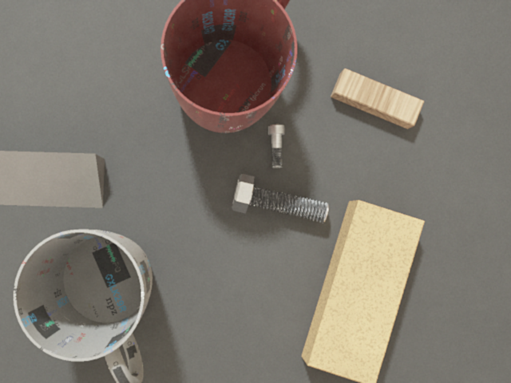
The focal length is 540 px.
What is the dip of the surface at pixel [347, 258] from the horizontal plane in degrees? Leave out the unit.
0

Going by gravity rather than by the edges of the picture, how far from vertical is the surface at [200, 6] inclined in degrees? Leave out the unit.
1

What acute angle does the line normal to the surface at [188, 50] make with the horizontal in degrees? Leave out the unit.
6

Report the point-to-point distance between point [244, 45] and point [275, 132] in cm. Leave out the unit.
7.4

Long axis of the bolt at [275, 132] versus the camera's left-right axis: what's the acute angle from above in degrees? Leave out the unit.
89

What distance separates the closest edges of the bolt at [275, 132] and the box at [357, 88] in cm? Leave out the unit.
4.4

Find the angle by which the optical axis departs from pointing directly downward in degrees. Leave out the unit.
5

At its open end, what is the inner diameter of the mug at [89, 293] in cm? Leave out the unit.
7.6

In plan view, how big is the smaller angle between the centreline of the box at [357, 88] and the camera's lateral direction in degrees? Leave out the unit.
23

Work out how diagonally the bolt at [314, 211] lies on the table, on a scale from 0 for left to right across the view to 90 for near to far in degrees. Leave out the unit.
13

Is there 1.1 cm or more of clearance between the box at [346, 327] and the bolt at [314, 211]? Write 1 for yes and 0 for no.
1

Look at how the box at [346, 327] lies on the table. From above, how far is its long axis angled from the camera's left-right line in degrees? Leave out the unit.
72

